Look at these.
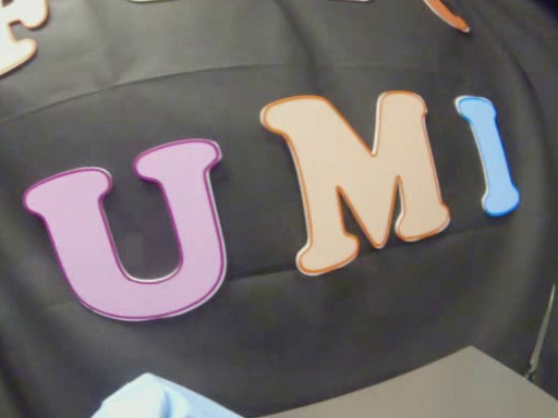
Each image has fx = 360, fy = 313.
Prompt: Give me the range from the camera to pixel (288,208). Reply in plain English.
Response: Maybe 55.3 cm.

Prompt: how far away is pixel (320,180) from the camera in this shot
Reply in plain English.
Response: Estimated at 55.4 cm.

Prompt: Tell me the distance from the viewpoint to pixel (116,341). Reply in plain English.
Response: Estimated at 50.6 cm.

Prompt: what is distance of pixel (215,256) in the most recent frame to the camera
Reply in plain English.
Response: I'd estimate 52.8 cm.

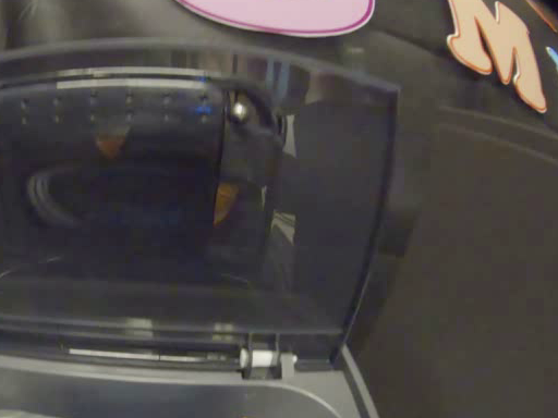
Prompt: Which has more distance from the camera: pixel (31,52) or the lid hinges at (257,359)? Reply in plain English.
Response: The lid hinges at (257,359) are more distant.

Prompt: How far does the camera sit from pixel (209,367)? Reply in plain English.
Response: 20.9 cm, roughly.

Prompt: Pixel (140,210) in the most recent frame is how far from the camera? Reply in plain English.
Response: 18.9 cm, roughly.

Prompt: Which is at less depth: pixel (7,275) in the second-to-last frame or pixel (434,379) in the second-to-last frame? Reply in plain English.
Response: Pixel (7,275) in the second-to-last frame is closer.

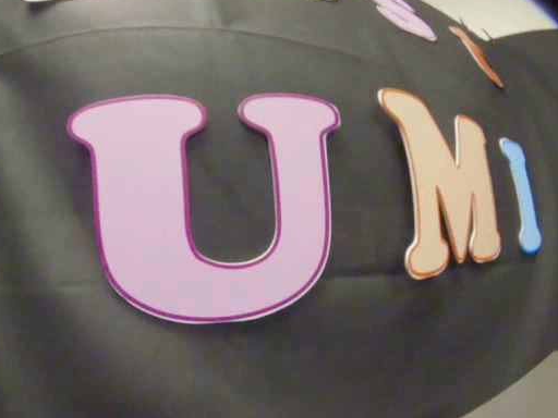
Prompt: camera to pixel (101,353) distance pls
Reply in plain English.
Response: The depth is 30.1 cm.

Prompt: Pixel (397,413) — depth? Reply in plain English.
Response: I'd say 43.6 cm.

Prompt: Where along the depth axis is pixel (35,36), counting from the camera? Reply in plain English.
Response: I'd say 34.1 cm.

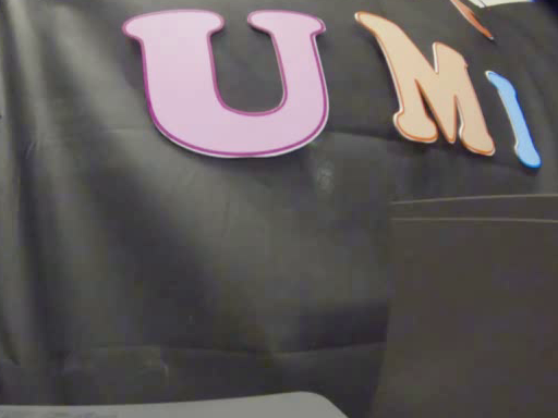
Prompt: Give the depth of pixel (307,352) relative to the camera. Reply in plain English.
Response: Close to 47.3 cm.

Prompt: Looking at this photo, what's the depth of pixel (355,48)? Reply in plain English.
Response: Roughly 52.7 cm.

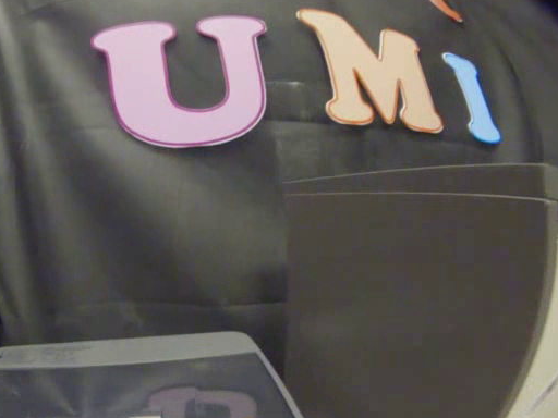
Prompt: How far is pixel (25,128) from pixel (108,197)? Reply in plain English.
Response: Close to 20.2 cm.

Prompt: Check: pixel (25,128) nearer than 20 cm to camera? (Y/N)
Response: N

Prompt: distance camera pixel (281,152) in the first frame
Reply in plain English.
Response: Pixel (281,152) in the first frame sits about 54.7 cm away.

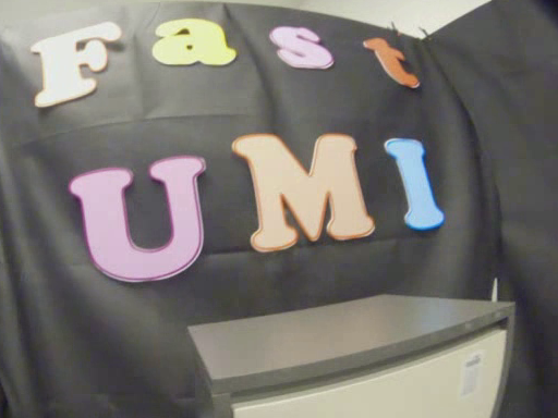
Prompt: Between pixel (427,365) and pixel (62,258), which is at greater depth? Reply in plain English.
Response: I'd go with pixel (62,258).

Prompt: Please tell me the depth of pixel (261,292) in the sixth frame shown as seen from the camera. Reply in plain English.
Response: It's about 75.6 cm away.

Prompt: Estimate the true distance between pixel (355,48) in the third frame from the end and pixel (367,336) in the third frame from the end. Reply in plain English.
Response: Straight line: 51.3 cm.

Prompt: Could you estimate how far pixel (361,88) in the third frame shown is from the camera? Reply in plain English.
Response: I'd estimate 48.0 cm.

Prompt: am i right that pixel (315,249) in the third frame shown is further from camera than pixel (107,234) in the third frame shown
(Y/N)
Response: Y

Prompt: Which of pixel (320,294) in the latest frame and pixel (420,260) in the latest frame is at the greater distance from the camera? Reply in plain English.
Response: Pixel (420,260) in the latest frame is the more distant one.

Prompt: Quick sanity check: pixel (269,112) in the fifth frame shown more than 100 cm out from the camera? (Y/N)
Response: N

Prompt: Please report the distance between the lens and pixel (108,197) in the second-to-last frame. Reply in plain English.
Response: It's roughly 52.3 cm from the lens.

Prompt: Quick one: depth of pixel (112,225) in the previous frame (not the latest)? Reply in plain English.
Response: Depth: 52.5 cm.

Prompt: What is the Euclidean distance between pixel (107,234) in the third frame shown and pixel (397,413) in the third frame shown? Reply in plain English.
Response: 49.1 cm

